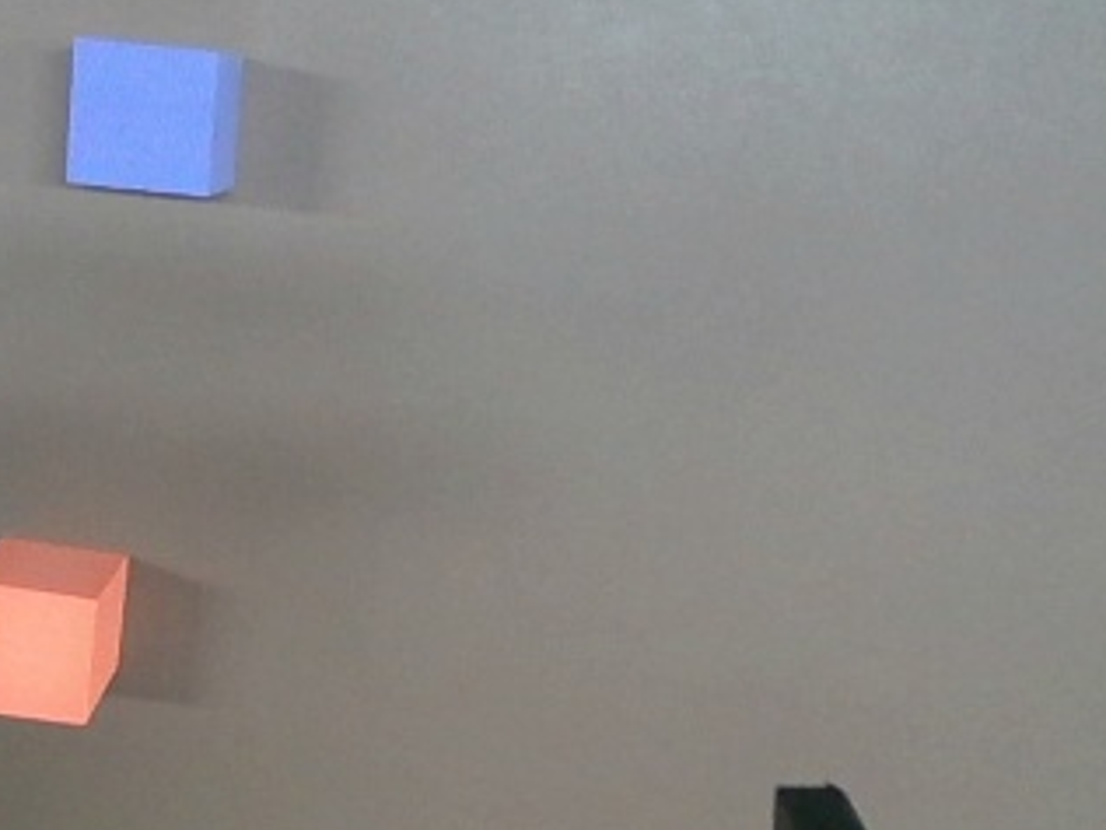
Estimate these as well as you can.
**Question:** Before I pick it up, is the blue block at pixel (152, 106) wider than 50 mm? Answer yes or no.
**Answer:** yes

**Question:** How far from the camera would you say the orange block at pixel (43, 604) is? Use millimetres.
**Answer:** 600 mm

**Question:** What depth would a depth sensor at the camera report for the blue block at pixel (152, 106)? Use millimetres.
**Answer:** 560 mm

**Question:** dist the orange block at pixel (43, 604) to the blue block at pixel (152, 106)? Use millimetres.
**Answer:** 225 mm

